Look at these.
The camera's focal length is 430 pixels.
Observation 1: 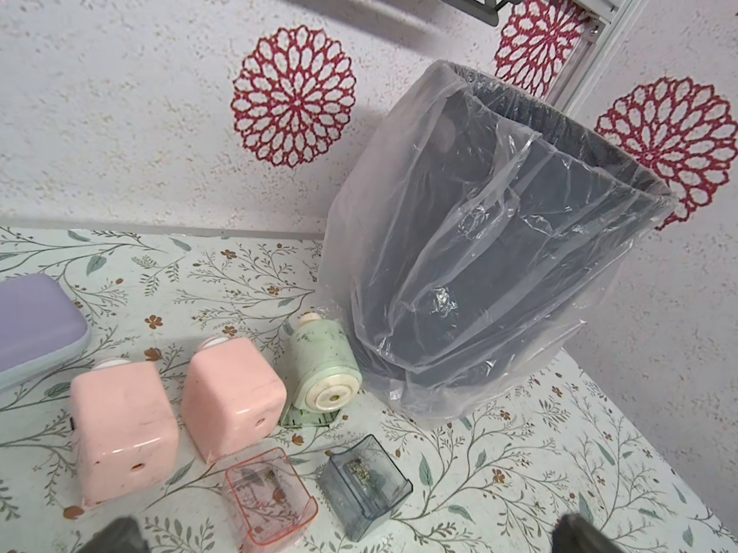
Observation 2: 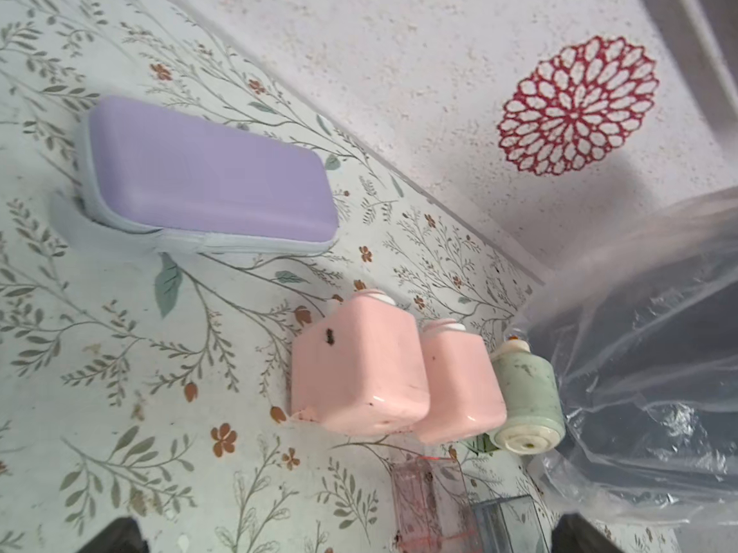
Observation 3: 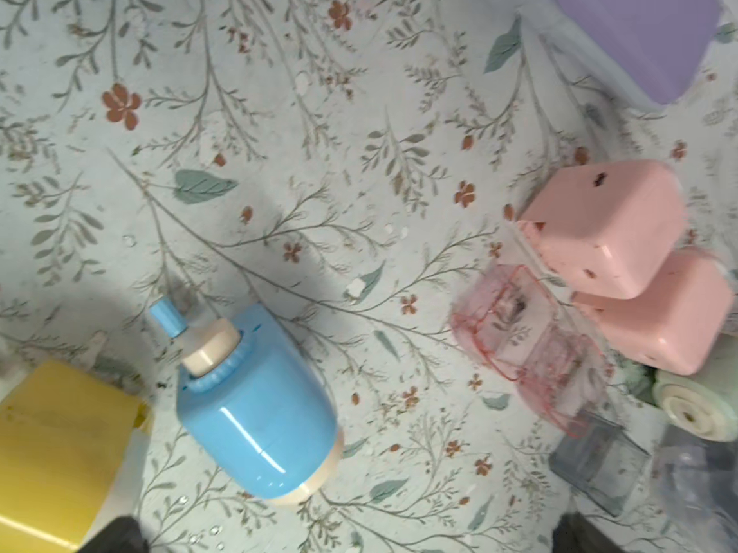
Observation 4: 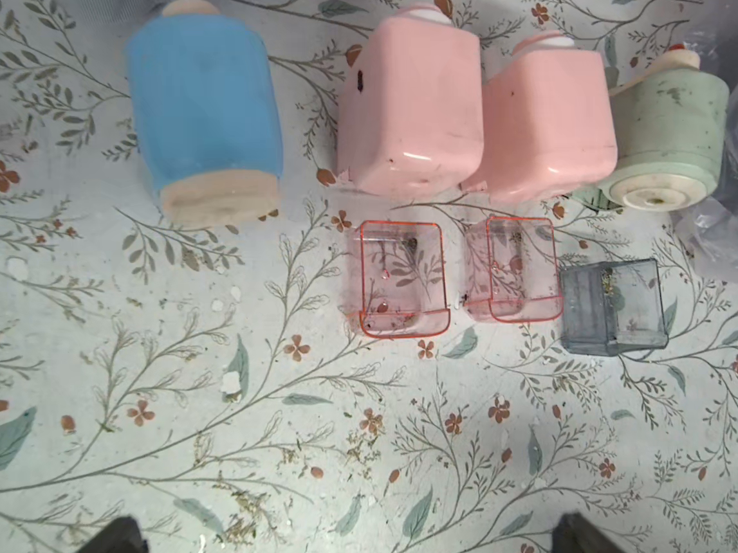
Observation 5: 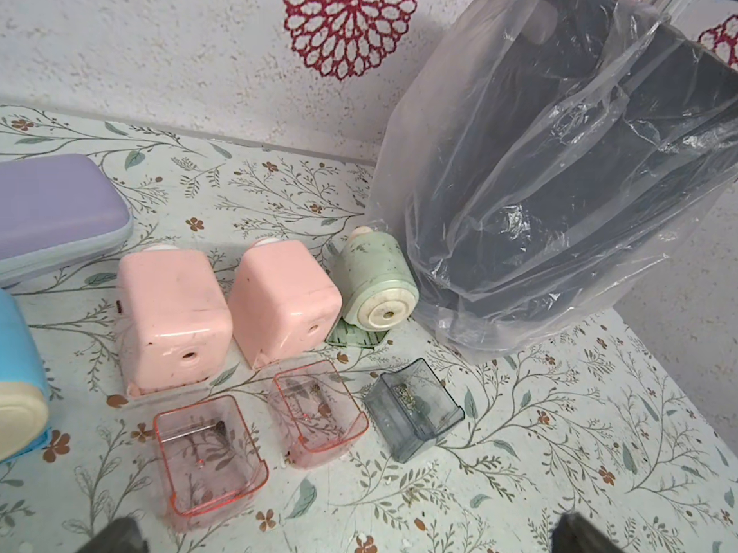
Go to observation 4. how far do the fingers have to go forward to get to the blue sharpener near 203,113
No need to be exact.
Around 11 cm to go.
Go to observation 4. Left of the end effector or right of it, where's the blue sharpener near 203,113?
Hmm, left.
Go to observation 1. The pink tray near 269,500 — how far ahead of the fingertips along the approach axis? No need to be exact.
17 cm along the approach axis.
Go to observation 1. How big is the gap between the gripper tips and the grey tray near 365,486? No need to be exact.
The gap is 29 cm.
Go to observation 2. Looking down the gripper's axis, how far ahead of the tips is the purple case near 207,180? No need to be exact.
The purple case near 207,180: 18 cm.
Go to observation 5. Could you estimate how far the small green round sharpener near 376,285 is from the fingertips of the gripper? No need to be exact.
Approximately 24 cm.
